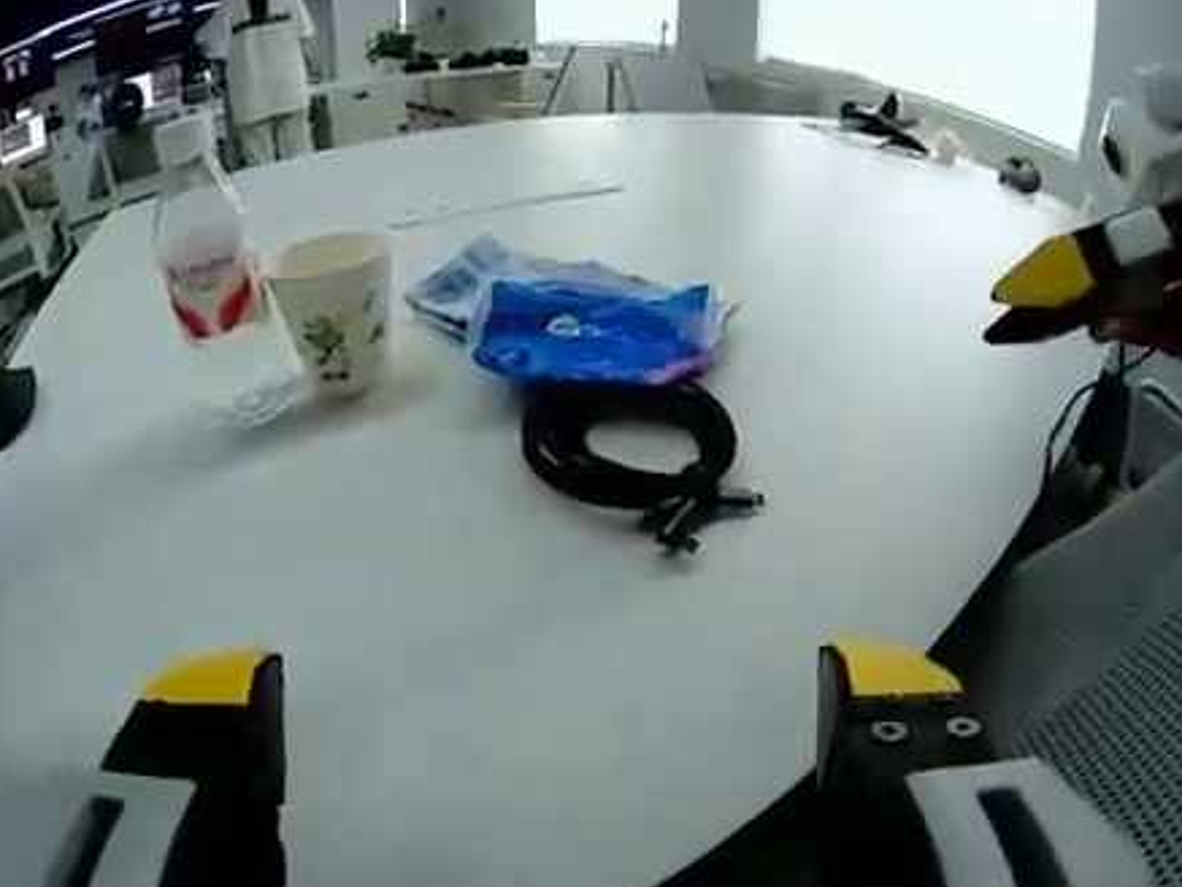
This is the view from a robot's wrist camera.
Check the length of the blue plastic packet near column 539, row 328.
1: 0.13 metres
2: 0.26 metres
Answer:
1
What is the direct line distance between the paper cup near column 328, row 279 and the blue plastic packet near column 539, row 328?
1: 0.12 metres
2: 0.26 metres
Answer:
1
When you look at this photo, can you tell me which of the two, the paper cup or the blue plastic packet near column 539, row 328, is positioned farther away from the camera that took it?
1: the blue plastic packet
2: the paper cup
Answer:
1
